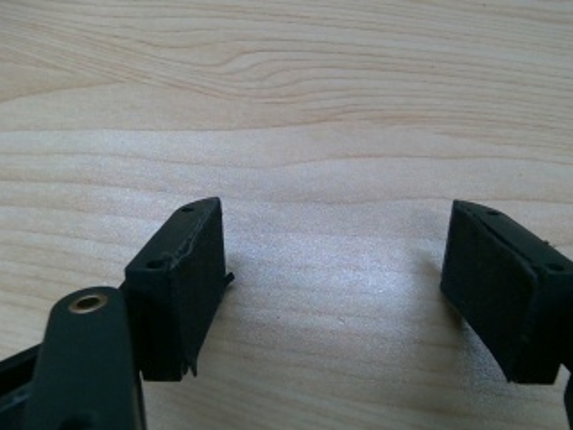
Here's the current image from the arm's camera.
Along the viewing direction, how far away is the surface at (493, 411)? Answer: 0.089 m
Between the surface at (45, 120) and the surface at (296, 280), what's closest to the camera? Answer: the surface at (296, 280)
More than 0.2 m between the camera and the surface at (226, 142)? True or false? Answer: false
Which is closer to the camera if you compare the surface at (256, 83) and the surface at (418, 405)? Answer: the surface at (418, 405)
